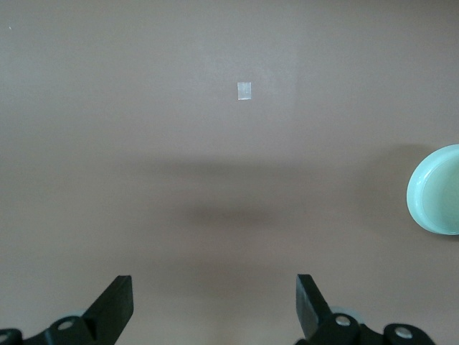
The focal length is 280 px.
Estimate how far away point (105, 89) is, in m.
0.51
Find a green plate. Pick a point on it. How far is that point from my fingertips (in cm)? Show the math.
Where the fingertips would meet: at (214, 280), depth ≈ 16.4 cm
Green plate: at (437, 190), depth ≈ 51.2 cm
Ahead = object depth − fingertip depth = 51.2 − 16.4 = 34.8 cm
Right of the fingertips ≈ 39.4 cm
Down from the fingertips ≈ -3.4 cm
Straight-line distance = √(ahead² + right² + down²) = √(34.8² + 39.4² + (-3.4)²) = 52.7 cm
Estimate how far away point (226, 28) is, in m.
0.48
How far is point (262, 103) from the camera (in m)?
0.51
